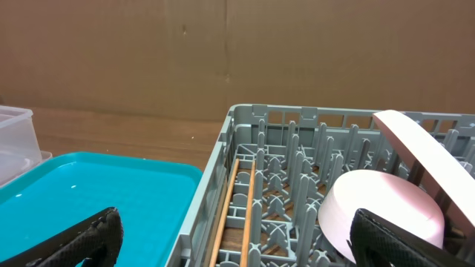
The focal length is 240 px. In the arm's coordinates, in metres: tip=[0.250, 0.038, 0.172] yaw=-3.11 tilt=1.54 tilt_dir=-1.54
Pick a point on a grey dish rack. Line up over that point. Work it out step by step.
Grey dish rack: pixel (310, 144)
Going straight down, the gripper lands: below the image
Offset right in the image ≈ 0.149 m
Offset up in the image ≈ 0.355 m
Image right, in the arm's axes = (cos(yaw), sin(yaw)) = (cos(-3.11), sin(-3.11)) = (-1.000, -0.032)
Image up, in the arm's axes = (-sin(yaw), cos(yaw)) = (0.032, -1.000)
Move = offset right × image right + offset up × image up = 0.149 × (-1.000, -0.032) + 0.355 × (0.032, -1.000) = (-0.138, -0.360) m
Target = tip + move = (0.250, 0.038) + (-0.138, -0.360) = (0.112, -0.322) m
Length of the move = √((-0.138)² + (-0.360)²) = 0.386 m
Lined up before moving (within 0.02 m)? 0.386 ≥ 0.02, so no
